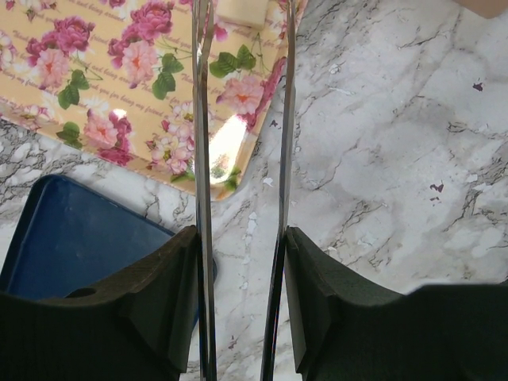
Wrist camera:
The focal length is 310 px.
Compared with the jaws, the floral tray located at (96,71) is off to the left.
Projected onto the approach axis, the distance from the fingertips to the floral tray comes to 6.5 in.
